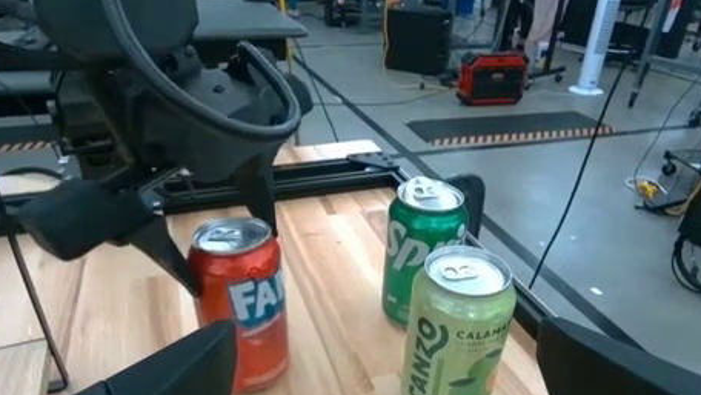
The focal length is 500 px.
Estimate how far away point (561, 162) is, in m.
2.928
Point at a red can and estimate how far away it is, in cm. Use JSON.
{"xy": [235, 254], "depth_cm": 31.9}
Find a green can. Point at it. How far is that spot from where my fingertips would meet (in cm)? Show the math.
Where the fingertips would meet: at (395, 335), depth ≈ 10.9 cm
Green can: at (465, 295), depth ≈ 29.5 cm
Ahead = object depth − fingertip depth = 29.5 − 10.9 = 18.6 cm
Right of the fingertips ≈ 5.9 cm
Down from the fingertips ≈ 0.9 cm
Distance = √(ahead² + right² + down²) = √(18.6² + 5.9² + 0.9²) = 19.5 cm
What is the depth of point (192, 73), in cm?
25.6
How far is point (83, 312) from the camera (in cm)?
45.7
